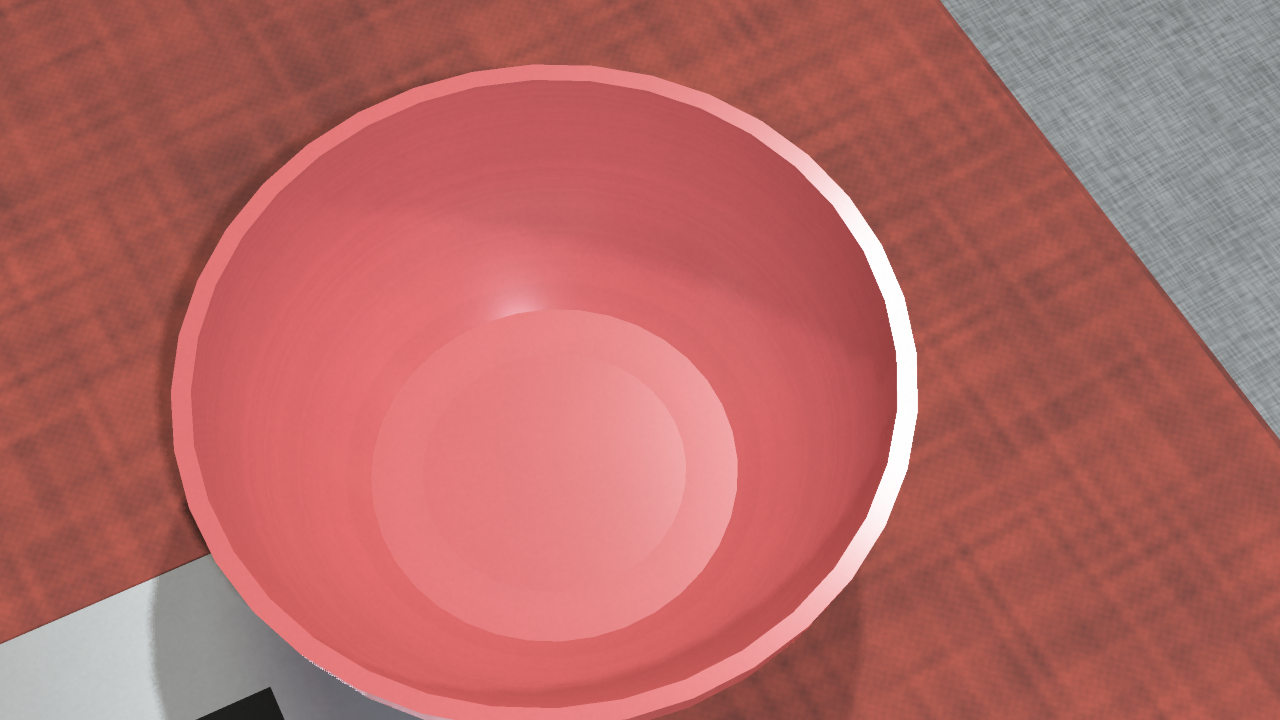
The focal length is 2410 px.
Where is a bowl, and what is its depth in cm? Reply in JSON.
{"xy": [544, 397], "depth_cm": 39.9}
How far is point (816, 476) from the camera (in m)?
0.380
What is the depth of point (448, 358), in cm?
40.3
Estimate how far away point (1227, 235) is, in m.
1.176
